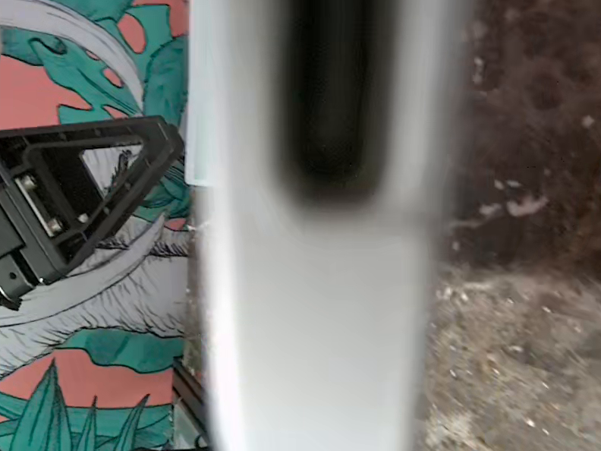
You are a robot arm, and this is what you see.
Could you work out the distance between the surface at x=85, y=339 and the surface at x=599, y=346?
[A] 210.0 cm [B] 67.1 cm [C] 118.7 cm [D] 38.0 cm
B
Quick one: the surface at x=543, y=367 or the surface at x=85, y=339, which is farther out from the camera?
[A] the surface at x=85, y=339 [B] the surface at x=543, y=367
A
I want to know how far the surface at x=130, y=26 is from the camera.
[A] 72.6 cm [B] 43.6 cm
A
